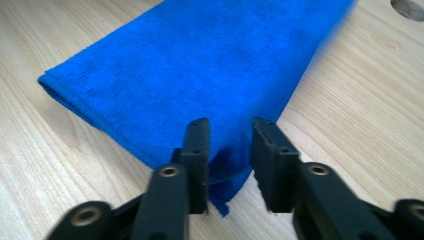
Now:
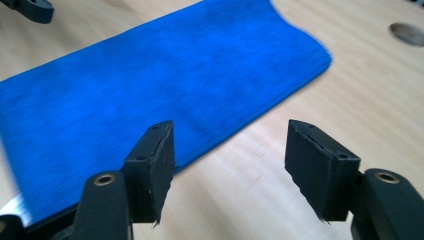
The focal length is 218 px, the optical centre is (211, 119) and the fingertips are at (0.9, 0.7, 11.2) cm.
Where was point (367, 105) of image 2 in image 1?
[379, 78]
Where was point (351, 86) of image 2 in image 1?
[362, 60]
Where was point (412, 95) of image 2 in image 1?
[418, 68]
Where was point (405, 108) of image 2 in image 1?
[413, 81]
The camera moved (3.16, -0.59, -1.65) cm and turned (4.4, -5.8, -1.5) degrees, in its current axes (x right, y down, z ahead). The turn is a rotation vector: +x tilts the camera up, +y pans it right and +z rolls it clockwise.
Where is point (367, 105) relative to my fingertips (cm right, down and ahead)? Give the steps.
Match in image 1: (379, 78)
Lens distortion: small
With the camera's turn undone = (379, 78) rotated by (-4.4, 5.8, 1.5) degrees = (416, 97)
Disparity in x = 416 - 367 = 49 px
Pixels from centre = 416 - 211 = 205 px
Depth = (focal length × move right - pixels from centre × move ahead) / disparity = (218 × 3.16 - 205 × (-1.65)) / 49 = (688.88 - (-338.25)) / 49 = 1027.13 / 49 = 21.0 cm
Right of the camera ≈ 15.2 cm
Down from the camera ≈ -1.4 cm
Offset = (right, down, depth) - fingertips = (15.2, -1.4, 21.0) - (0.9, 0.7, 11.2) = (14.3, -2.1, 9.8) cm
Is that point where the fingertips would close? no
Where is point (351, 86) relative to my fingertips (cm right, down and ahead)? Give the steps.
Match in image 1: (362, 60)
Lens distortion: small
With the camera's turn undone = (362, 60) rotated by (-4.4, 5.8, 1.5) degrees = (395, 78)
Disparity in x = 395 - 351 = 44 px
Pixels from centre = 395 - 211 = 184 px
Depth = (focal length × move right - pixels from centre × move ahead) / disparity = (218 × 3.16 - 184 × (-1.65)) / 44 = (688.88 - (-303.6)) / 44 = 992.48 / 44 = 22.6 cm
Right of the camera = (x - centre x) × depth / focal length = (351 - 211) × 22.6 / 218 = 14.5 cm
Down from the camera = (y - centre y) × depth / focal length = (86 - 119) × 22.6 / 218 = -3.4 cm
Offset = (right, down, depth) - fingertips = (14.5, -3.4, 22.6) - (0.9, 0.7, 11.2) = (13.6, -4.1, 11.4) cm
Is that point where the fingertips would close? no
